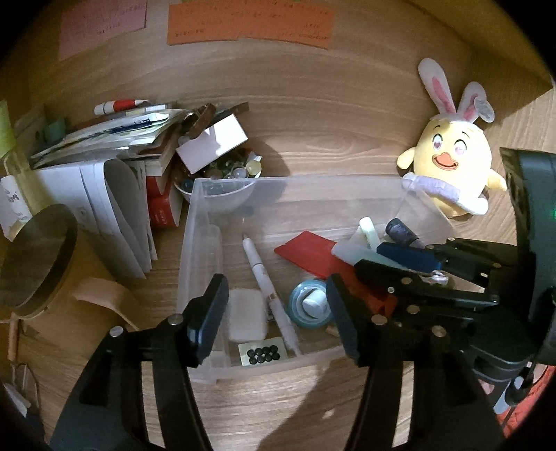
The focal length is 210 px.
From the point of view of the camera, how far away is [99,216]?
0.406 feet

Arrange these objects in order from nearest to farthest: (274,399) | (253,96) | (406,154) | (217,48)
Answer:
(274,399) < (217,48) < (253,96) < (406,154)

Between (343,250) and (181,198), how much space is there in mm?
199

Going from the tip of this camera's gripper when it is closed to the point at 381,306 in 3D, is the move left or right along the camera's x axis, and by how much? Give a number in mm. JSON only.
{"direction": "right", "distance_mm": 75}

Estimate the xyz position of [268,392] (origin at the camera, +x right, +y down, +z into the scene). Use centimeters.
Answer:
(-0.7, 13.0, 12.8)

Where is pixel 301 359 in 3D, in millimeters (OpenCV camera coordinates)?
(11, 65, 88)

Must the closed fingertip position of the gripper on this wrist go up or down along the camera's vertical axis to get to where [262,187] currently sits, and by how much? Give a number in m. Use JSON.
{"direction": "up", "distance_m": 0.070}

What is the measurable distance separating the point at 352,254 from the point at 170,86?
11.09 inches

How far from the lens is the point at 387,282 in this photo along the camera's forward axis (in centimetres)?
12.6

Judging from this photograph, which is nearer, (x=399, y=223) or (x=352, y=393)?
(x=352, y=393)

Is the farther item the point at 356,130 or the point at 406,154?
the point at 406,154

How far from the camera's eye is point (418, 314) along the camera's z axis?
8.6 cm

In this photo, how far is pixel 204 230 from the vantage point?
184 millimetres

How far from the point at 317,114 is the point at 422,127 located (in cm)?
23.2

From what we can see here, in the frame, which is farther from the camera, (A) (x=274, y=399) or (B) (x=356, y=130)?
(B) (x=356, y=130)

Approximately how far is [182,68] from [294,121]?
0.17 metres

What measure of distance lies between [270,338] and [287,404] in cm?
6.0

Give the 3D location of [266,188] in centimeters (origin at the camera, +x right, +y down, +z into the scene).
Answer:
(-1.1, -3.5, 20.2)

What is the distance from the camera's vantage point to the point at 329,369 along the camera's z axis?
5.65 inches

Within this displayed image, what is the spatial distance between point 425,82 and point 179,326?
442mm

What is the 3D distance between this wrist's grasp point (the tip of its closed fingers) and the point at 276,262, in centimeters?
8.9

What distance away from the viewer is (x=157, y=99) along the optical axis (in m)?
0.21

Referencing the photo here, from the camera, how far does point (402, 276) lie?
0.12 metres

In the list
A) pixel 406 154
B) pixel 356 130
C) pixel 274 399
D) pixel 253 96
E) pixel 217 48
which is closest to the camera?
pixel 274 399

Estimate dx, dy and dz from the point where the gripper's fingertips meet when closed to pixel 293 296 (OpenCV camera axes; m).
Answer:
(0.013, 0.023, 0.034)

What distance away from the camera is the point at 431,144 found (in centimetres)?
27.2

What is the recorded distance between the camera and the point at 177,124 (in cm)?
19.7
